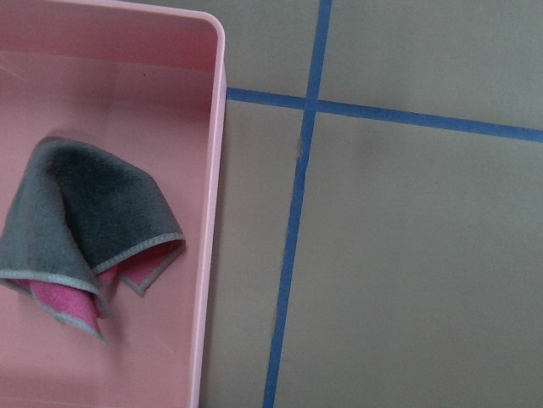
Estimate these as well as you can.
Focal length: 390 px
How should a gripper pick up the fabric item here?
Pinch a raised fold and lift gently.
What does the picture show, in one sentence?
A crumpled grey and pink cloth lies in a pink bin, next to blue lines crossing on a plain greyish surface.
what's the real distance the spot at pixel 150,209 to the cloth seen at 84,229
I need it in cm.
5.8
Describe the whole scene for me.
A pink plastic bin sits on the left side of the view with a crumpled two-sided cloth inside, grey on one face and bright pink on the other. The bin rests on a plain greyish-beige surface. Blue lines that look like tape cross on that surface to the right of the bin.
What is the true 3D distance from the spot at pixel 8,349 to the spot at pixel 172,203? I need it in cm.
19.9
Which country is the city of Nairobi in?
Nairobi is in Kenya.
